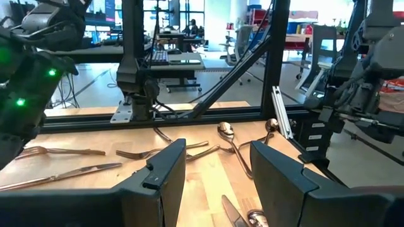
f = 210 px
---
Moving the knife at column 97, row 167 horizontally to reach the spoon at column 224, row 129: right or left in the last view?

right

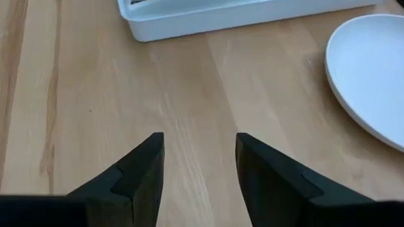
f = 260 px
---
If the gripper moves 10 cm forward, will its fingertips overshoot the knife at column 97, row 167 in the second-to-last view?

no

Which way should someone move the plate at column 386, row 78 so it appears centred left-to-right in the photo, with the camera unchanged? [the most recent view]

left

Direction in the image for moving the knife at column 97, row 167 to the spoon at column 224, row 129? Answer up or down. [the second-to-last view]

up

